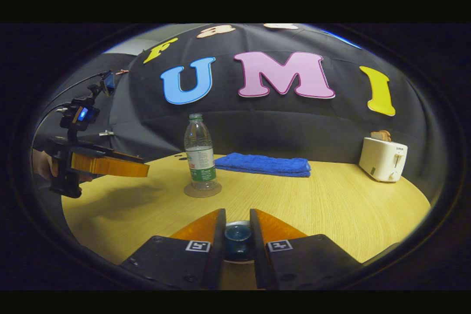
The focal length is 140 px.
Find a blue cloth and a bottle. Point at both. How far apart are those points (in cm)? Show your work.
Blue cloth: at (254, 164), depth ≈ 51.6 cm
Bottle: at (198, 142), depth ≈ 31.9 cm
Difference across the image ≈ 17.0 cm
Depth difference = 51.6 − 31.9 = 19.7 cm
Distance = √(difference across the image² + depth difference²) = √(17.0² + 19.7²) = 26.0 cm
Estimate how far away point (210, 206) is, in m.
0.295
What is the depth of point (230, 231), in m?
0.103
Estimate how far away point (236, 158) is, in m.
0.582
